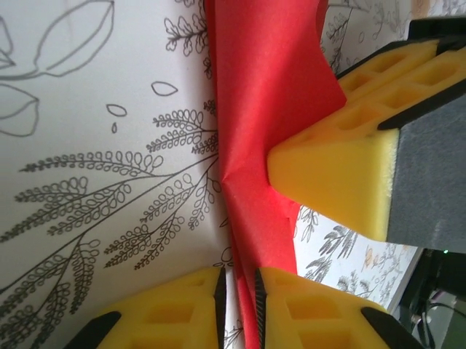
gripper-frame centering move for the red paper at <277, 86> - right by 11 mm, up by 58 mm
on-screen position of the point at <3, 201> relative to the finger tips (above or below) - above
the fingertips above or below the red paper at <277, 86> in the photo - below
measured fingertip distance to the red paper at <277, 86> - 62 mm
